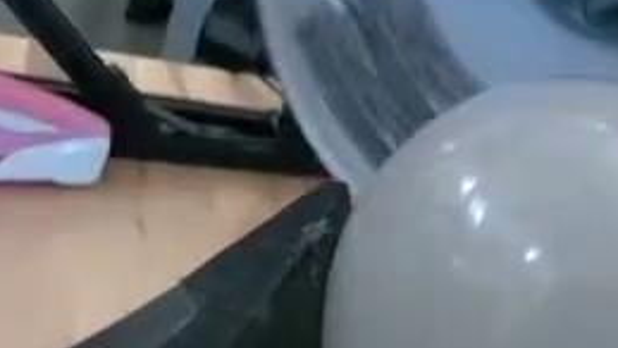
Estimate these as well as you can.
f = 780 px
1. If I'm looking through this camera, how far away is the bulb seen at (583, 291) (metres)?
0.073 m
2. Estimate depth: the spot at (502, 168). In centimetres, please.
8.0 cm
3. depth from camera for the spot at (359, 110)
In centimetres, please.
17.9 cm
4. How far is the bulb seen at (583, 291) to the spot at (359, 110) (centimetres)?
11.0 cm
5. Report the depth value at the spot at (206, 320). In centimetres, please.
7.2 cm
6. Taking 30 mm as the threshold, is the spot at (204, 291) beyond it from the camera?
yes
